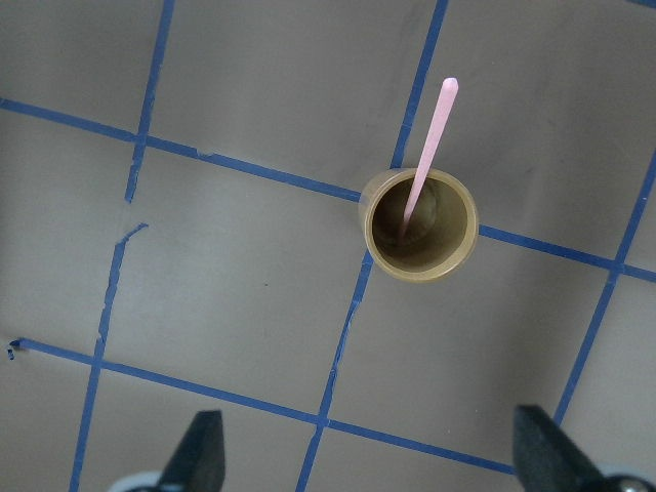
How far off is point (x=622, y=152) from whoever took this picture? Tell me briefly.
Answer: The camera is 17.6 in from point (x=622, y=152).
Find the holder. Give the pixel, then the depth in inches. Don't guess: give "unknown" if it isn't shown.
Answer: (x=420, y=231), 17.8 in
Say the depth of point (x=234, y=441). Tell me briefly.
Answer: Roughly 20.2 in.
